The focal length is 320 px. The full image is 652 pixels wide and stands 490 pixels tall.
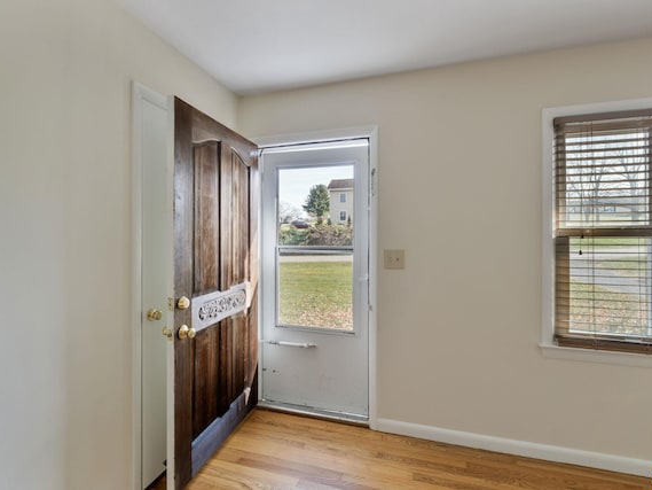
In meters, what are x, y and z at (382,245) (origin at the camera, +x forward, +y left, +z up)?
(2.13, -0.38, 0.00)

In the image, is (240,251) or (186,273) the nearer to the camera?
(186,273)

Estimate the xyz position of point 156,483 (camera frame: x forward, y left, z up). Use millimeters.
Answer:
(1705, 908, -1276)

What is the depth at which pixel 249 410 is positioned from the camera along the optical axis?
7.76 feet

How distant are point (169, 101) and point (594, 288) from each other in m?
2.44

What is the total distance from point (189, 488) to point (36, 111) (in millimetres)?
1842

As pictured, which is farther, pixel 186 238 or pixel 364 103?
pixel 364 103

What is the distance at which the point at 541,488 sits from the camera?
64.7 inches

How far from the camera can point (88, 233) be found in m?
1.36

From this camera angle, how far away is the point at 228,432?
6.69 feet

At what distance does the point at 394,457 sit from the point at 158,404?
1385 mm

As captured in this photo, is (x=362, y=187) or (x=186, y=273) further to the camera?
(x=362, y=187)

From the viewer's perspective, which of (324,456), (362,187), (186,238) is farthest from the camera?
(362,187)

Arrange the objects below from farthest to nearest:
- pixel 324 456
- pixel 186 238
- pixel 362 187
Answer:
pixel 362 187 > pixel 324 456 > pixel 186 238

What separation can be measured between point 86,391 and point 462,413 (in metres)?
2.03

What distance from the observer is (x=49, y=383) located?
1225 mm

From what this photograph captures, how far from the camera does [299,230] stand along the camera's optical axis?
8.03 ft

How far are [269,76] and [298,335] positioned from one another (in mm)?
1861

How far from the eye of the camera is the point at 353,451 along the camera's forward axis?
1.94 metres

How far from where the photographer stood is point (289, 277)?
2.48m

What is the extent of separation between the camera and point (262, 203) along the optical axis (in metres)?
2.51

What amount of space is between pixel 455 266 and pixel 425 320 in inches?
15.6

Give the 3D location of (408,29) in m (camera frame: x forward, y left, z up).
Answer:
(1.64, -0.42, 1.11)
